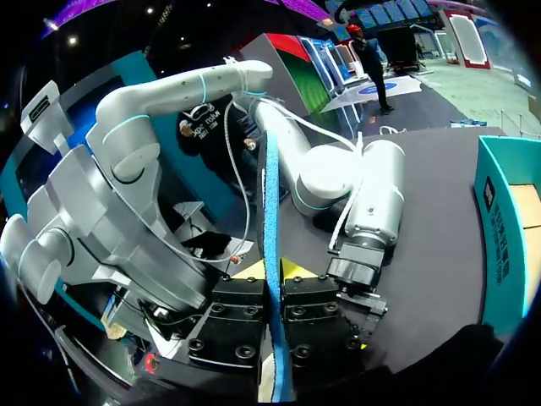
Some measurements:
What distance is the point at (255, 306) from the camera at? Report lengths in meters. Answer in a sentence.
The depth of the point at (255, 306) is 0.07 metres.
What distance is the point at (311, 168) from the camera at? Report lengths in meters. Answer in a sentence.
The depth of the point at (311, 168) is 0.30 metres.
What distance is the point at (243, 252) from the camera at? Report lengths in meters. Answer in a sentence.
The depth of the point at (243, 252) is 0.84 metres.
What distance is the point at (161, 133) from the camera at? Report lengths in meters. Answer in a sentence.
The depth of the point at (161, 133) is 1.79 metres.
What distance is the point at (228, 207) from the camera at? Report lengths in meters. Answer in a sentence.
The depth of the point at (228, 207) is 2.67 metres.
What distance is the point at (332, 68) from the camera at? Report lengths in meters. Answer in a sentence.
The depth of the point at (332, 68) is 5.35 metres.
Give the 3D distance separating the point at (243, 252) and the point at (228, 207). Report lengths in meters. Answer in a sentence.
The distance separating the point at (243, 252) and the point at (228, 207) is roughly 1.92 metres.
Looking at this photo, what's the depth of the point at (210, 212)? Report lengths in meters. Answer in a sentence.
From the viewpoint of this photo, the point at (210, 212) is 2.41 metres away.
